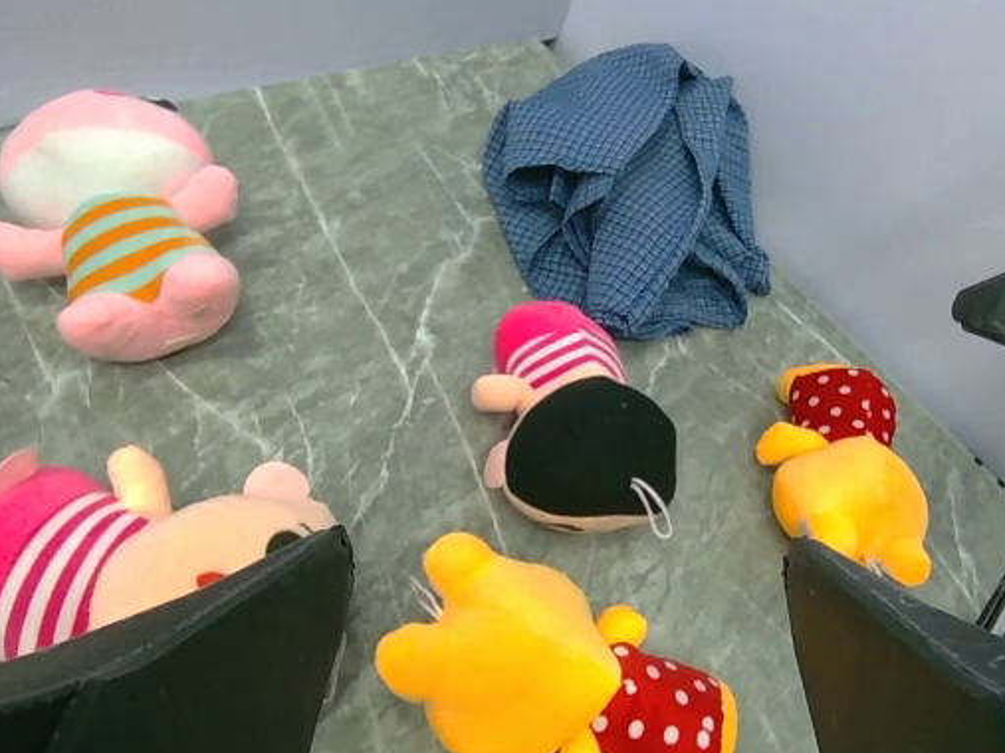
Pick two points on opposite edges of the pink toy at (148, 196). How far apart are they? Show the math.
True size ≈ 11.6 cm
Edges: (67, 279), (204, 141)
Apparent size = √((204 - 67)² + (279 - 141)²) = 194 px
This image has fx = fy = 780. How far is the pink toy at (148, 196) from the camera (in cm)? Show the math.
Distance from the camera = focal length × true size / apparent size = 780 × 11.6 / 194 = 46.6 cm
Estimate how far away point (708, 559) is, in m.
0.545
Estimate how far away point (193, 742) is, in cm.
9.3
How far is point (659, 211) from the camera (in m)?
0.605
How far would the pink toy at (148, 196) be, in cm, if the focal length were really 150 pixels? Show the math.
Distance from the camera = focal length × true size / apparent size = 150 × 11.6 / 194 = 9.0 cm
